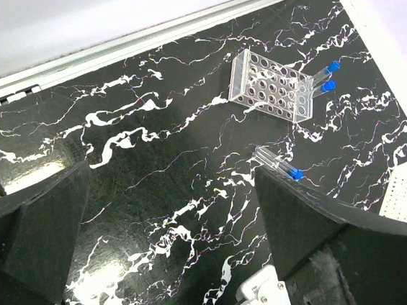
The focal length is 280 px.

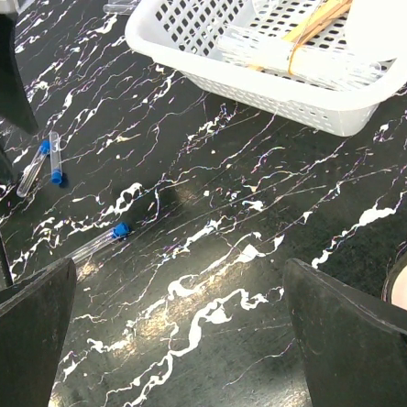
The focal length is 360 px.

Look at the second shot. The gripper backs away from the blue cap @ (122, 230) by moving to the right.
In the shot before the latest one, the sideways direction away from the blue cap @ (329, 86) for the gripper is left.
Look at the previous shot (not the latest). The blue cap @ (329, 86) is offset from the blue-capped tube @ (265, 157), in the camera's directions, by 8.1 cm to the right, 10.3 cm up and 3.2 cm back.
